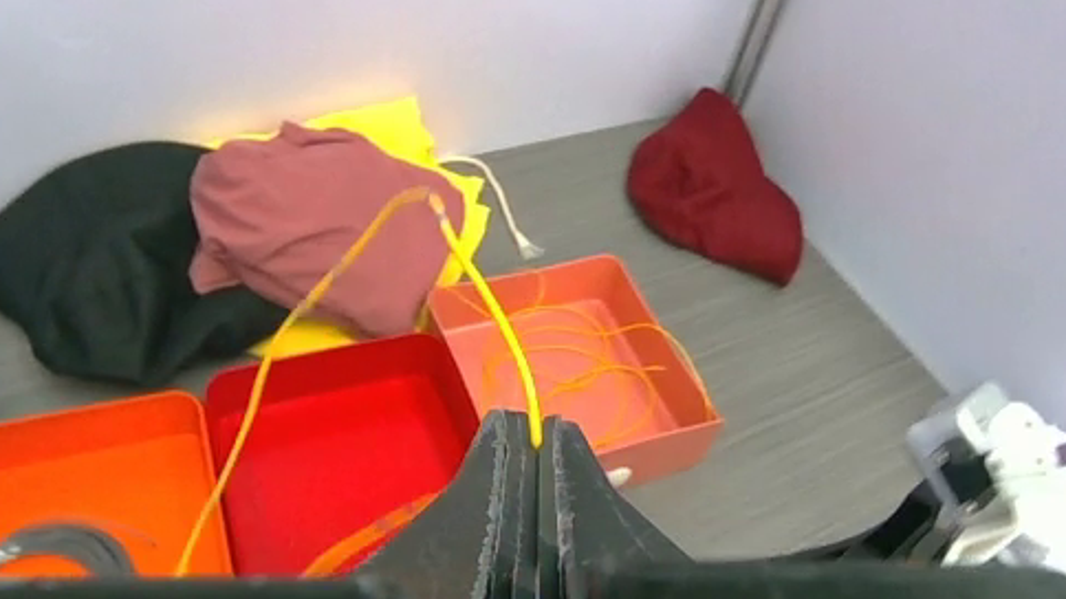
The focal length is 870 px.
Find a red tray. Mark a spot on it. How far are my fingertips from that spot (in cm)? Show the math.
Where the fingertips would meet: at (535, 436), depth ≈ 14.9 cm
Red tray: at (364, 430), depth ≈ 68.8 cm
Forward = object depth - fingertip depth = 68.8 - 14.9 = 53.9 cm
Right of the fingertips ≈ -14.8 cm
Down from the fingertips ≈ 6.1 cm
Distance = √(forward² + right² + down²) = √(53.9² + (-14.8)² + 6.1²) = 56.2 cm
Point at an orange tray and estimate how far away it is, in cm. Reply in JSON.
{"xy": [120, 467], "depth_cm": 63.0}
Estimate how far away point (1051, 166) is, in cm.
73.8
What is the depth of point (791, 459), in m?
0.747
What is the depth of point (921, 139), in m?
0.842
